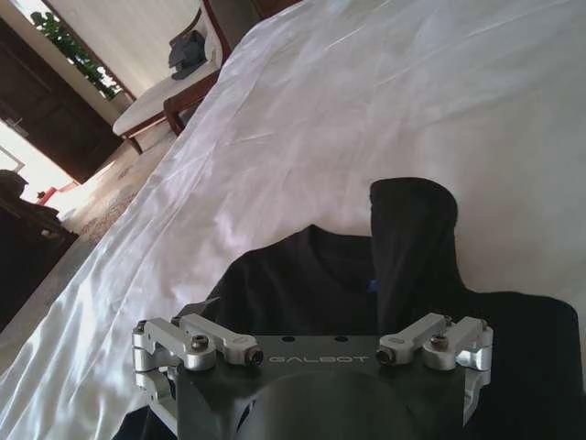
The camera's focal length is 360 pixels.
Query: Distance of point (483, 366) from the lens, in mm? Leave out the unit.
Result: 145
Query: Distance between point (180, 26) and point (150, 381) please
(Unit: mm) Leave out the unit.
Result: 3908
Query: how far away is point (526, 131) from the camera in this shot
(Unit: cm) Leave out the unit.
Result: 31.7
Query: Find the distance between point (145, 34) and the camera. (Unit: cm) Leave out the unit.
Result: 354.5
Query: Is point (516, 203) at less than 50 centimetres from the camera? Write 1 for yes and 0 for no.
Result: 1
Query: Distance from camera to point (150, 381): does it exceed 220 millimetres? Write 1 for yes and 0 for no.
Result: 0
